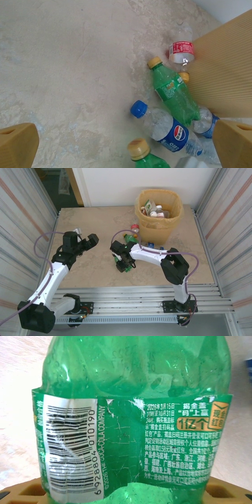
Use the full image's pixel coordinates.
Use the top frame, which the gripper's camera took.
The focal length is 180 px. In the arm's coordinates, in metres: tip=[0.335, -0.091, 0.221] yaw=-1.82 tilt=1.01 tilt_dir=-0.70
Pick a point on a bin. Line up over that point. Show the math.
Bin: at (232, 75)
Going straight down, the gripper lands at: (40, 135)
Gap right in the image ≈ 0.311 m
Gap up in the image ≈ 0.116 m
Image right, in the arm's axes = (cos(yaw), sin(yaw)) = (cos(-1.82), sin(-1.82)) = (-0.247, -0.969)
Image up, in the arm's axes = (-sin(yaw), cos(yaw)) = (0.969, -0.247)
Move = gap right * image right + gap up * image up = 0.311 * (-0.247, -0.969) + 0.116 * (0.969, -0.247) = (0.036, -0.330) m
Target = tip + move = (0.335, -0.091) + (0.036, -0.330) = (0.371, -0.421) m
Length of the move = sqrt(0.036^2 + (-0.330)^2) = 0.332 m
Lined up to begin with (within 0.02 m)? 0.332 >= 0.02, so no
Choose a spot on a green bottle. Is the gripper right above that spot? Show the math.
Green bottle: at (175, 93)
Going straight down, the gripper lands at: (40, 135)
Gap right in the image ≈ 0.241 m
Gap up in the image ≈ 0.087 m
Image right, in the arm's axes = (cos(yaw), sin(yaw)) = (cos(-1.82), sin(-1.82)) = (-0.247, -0.969)
Image up, in the arm's axes = (-sin(yaw), cos(yaw)) = (0.969, -0.247)
Move = gap right * image right + gap up * image up = 0.241 * (-0.247, -0.969) + 0.087 * (0.969, -0.247) = (0.025, -0.255) m
Target = tip + move = (0.335, -0.091) + (0.025, -0.255) = (0.360, -0.346) m
Length of the move = sqrt(0.025^2 + (-0.255)^2) = 0.256 m
Lined up (within 0.02 m)? 0.256 >= 0.02, so no
